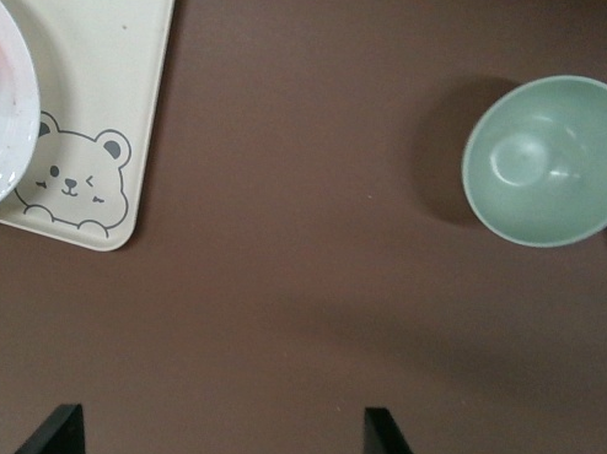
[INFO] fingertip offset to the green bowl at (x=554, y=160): Right 9.6 in, up 4.0 in and forward 8.5 in.
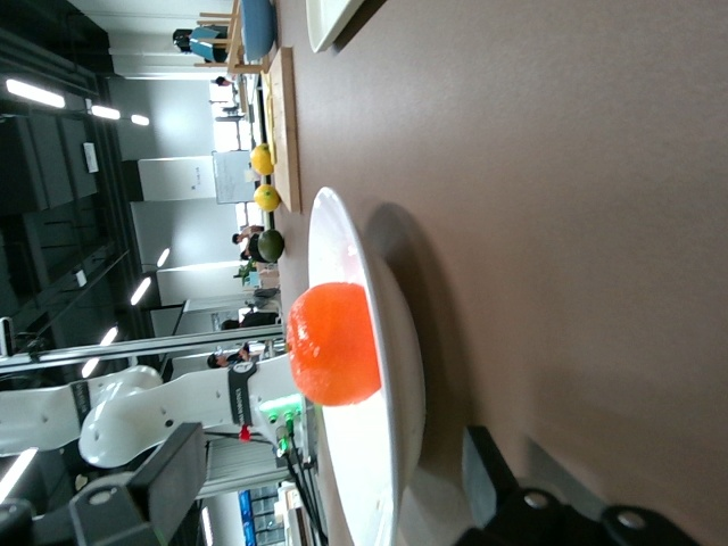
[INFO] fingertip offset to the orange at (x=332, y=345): Left 0.3 in, up 0.5 in and forward 3.2 in.
